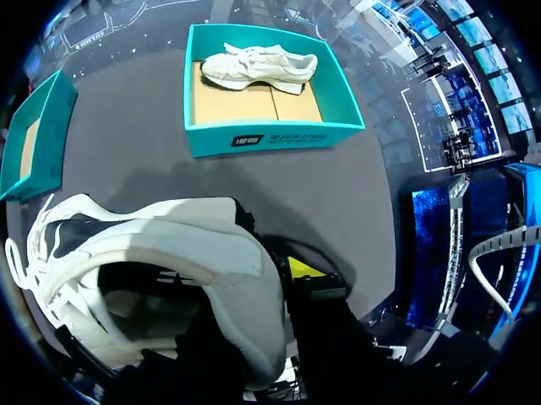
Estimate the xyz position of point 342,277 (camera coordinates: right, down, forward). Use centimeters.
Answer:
(20.1, 24.4, 46.2)

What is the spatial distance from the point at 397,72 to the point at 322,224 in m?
4.575

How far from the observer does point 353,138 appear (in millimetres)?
532

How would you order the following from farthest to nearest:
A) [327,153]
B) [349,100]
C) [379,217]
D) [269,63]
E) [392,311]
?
[392,311]
[379,217]
[327,153]
[349,100]
[269,63]

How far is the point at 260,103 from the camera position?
0.417m

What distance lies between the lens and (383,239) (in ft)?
1.787

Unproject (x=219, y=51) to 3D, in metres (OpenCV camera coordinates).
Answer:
(-0.147, -0.380, 0.348)

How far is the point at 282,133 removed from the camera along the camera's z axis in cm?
32.0

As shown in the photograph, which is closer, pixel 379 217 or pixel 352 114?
pixel 352 114

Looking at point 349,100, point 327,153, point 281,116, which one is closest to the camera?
point 349,100

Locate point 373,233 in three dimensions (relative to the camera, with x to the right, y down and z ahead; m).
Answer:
(0.329, 0.130, 0.525)

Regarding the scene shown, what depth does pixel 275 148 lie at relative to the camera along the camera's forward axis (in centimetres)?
41.2

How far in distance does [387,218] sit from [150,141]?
76.3 cm

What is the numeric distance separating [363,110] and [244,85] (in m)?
0.465

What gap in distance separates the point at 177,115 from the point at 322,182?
0.405m

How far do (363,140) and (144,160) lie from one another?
654 millimetres

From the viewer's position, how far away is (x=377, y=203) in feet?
1.788

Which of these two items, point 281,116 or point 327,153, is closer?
point 281,116

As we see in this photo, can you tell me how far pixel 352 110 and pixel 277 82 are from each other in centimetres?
20.5

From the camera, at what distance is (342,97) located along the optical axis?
0.387 meters

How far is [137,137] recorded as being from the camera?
0.306 m

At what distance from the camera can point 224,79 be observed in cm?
34.5
